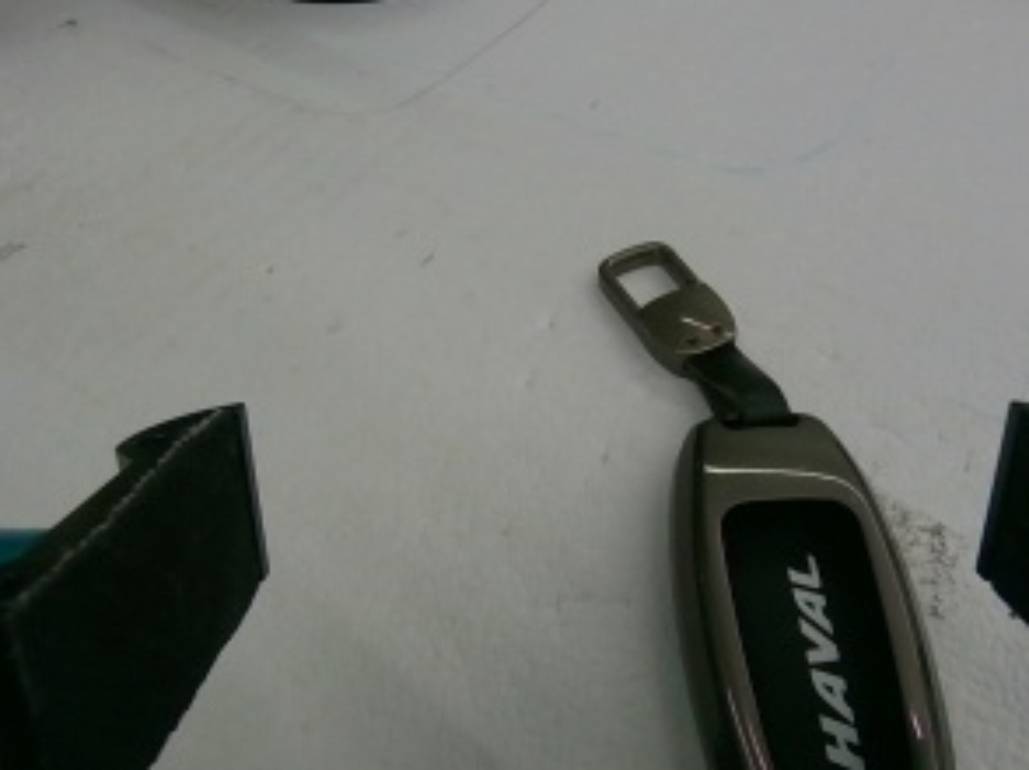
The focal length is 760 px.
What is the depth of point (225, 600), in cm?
8.4
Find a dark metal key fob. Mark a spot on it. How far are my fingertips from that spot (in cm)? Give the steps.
Where the fingertips would meet: pixel (598, 446), depth ≈ 11.2 cm
Dark metal key fob: pixel (813, 691), depth ≈ 12.5 cm
Forward = object depth - fingertip depth = 12.5 - 11.2 = 1.3 cm
Right of the fingertips ≈ 3.7 cm
Down from the fingertips ≈ 4.1 cm
Distance = √(forward² + right² + down²) = √(1.3² + 3.7² + 4.1²) = 5.7 cm
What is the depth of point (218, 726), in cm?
13.9
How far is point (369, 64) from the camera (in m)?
0.276
